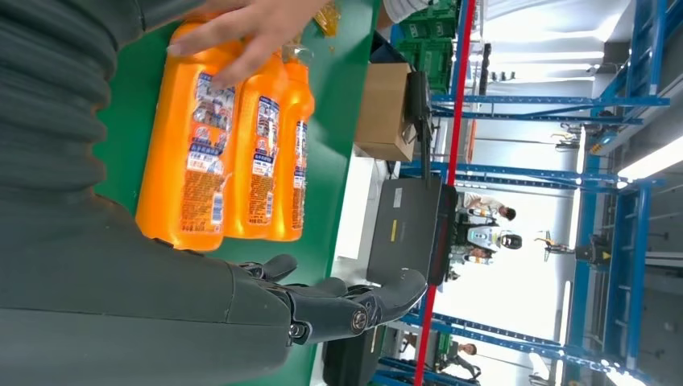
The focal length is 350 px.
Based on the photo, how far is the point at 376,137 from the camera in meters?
0.86

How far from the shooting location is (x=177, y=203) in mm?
325

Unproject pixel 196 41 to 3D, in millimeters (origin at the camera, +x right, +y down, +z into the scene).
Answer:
(-133, -145, 320)

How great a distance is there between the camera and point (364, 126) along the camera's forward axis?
0.87 metres

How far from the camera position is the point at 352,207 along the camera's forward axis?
87.1 centimetres

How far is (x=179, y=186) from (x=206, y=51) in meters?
0.14

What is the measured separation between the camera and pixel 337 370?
829 millimetres

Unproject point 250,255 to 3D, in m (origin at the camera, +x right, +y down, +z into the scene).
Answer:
(-0.138, 0.090, 0.538)

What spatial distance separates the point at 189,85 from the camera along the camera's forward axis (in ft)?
1.10

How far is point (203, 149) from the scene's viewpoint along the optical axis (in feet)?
1.12

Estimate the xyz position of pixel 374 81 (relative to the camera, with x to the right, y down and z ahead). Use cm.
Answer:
(8.6, -29.2, 87.4)

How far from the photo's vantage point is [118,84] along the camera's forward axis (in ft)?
1.05

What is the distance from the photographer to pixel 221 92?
359 millimetres
